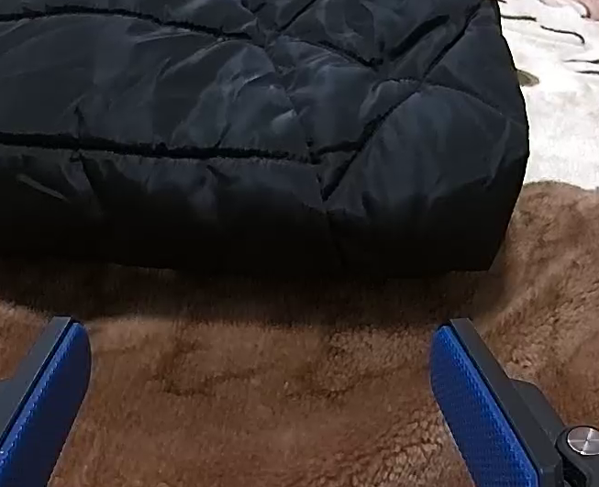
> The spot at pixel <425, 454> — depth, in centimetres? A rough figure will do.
Somewhere near 24 cm.
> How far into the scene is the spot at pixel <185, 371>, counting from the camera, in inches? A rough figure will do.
Roughly 10 in from the viewpoint.
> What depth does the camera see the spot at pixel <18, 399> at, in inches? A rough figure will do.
3 in or so.
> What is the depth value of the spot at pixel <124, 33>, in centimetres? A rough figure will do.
It's roughly 25 cm from the lens.
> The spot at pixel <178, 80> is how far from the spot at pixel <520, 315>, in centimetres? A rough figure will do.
Looks like 21 cm.
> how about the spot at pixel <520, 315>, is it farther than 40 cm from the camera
no
